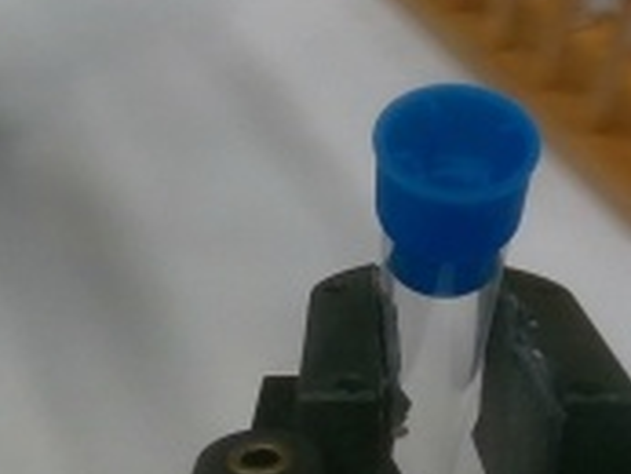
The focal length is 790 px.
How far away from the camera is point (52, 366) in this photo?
0.828 feet

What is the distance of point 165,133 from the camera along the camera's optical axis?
0.324m

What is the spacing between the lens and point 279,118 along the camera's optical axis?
329mm

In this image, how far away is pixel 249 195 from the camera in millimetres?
300

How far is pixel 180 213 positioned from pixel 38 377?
0.259 feet

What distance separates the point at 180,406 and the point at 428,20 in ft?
0.680

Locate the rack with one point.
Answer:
(603, 38)

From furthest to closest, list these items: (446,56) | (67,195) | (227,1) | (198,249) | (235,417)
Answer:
(227,1)
(446,56)
(67,195)
(198,249)
(235,417)

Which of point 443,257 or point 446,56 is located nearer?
point 443,257

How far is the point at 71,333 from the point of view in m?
0.260

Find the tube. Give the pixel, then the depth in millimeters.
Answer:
[443, 311], 81 millimeters

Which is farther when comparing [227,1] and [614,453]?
[227,1]

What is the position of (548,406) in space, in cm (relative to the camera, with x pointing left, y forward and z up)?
(-2.3, 7.7, -1.7)

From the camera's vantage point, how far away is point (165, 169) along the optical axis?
310 mm

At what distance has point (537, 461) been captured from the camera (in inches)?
3.08

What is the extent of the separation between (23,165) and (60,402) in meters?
0.111

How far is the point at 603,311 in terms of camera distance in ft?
0.849

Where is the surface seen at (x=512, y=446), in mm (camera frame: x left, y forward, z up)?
(-22, 87, -24)

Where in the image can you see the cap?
(454, 184)

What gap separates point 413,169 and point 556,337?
32 mm
